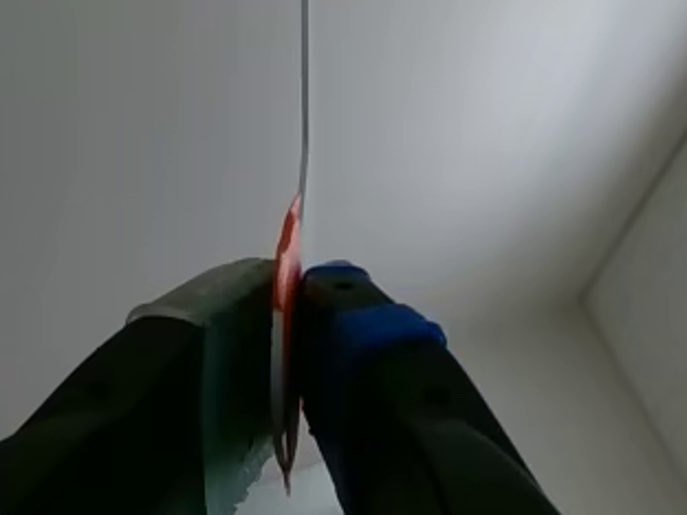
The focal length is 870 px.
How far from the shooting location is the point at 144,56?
1.306 meters

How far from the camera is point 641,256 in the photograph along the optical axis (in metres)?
2.562

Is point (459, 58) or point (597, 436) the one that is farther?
point (597, 436)

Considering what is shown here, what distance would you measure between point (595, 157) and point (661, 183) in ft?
1.388

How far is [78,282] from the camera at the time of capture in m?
1.698

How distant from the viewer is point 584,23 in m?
1.633

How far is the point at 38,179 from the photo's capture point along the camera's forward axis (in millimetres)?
1433

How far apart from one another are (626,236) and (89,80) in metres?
1.759

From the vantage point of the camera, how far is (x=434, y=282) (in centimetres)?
228.2

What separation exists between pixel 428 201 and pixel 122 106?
31.18 inches

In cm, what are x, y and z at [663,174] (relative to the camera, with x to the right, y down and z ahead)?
(87.2, -22.5, 231.5)

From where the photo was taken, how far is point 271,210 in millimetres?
1748

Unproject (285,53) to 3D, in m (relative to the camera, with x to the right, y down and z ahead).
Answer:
(-0.094, -0.331, 1.410)

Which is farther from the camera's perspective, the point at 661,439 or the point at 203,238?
the point at 661,439

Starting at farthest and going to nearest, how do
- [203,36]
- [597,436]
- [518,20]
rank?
1. [597,436]
2. [518,20]
3. [203,36]

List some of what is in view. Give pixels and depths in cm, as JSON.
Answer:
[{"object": "thin pale strip", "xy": [304, 80], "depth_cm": 147.1}]

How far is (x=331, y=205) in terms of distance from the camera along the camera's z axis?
5.945 ft

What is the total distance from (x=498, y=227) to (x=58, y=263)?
3.527ft
